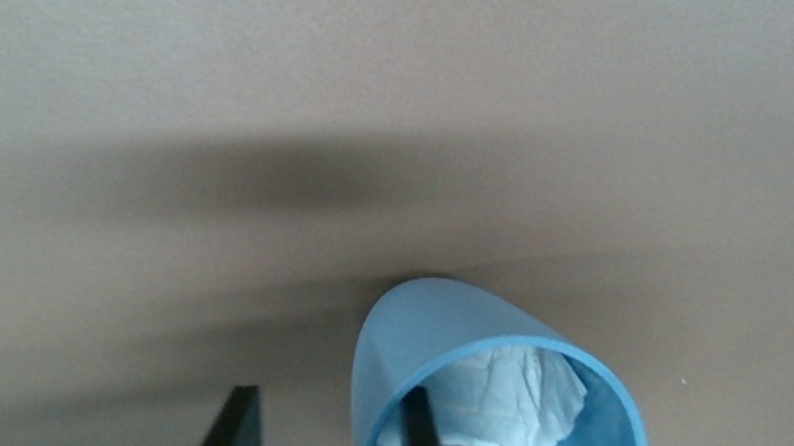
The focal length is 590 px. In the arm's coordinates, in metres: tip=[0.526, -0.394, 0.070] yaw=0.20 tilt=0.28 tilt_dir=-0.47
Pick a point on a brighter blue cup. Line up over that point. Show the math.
Brighter blue cup: at (432, 320)
Spot straight below the gripper: (294, 293)
Offset right in the image: about 0.038 m
Offset up in the image: about 0.016 m (measured in the arm's xy plane; from this camera angle, the point appears below the landing spot)
Image right, in the arm's axes = (cos(yaw), sin(yaw)) = (cos(0.20), sin(0.20)) = (0.980, 0.199)
Image up, in the arm's axes = (-sin(yaw), cos(yaw)) = (-0.199, 0.980)
Move = offset right * image right + offset up * image up = 0.038 * (0.980, 0.199) + 0.016 * (-0.199, 0.980) = (0.034, 0.023) m
New position = tip + move = (0.526, -0.394) + (0.034, 0.023) = (0.560, -0.371) m
Distance to move = sqrt(0.034^2 + 0.023^2) = 0.041 m
Lined up before the move (within 0.02 m)? 0.041 >= 0.02, so no
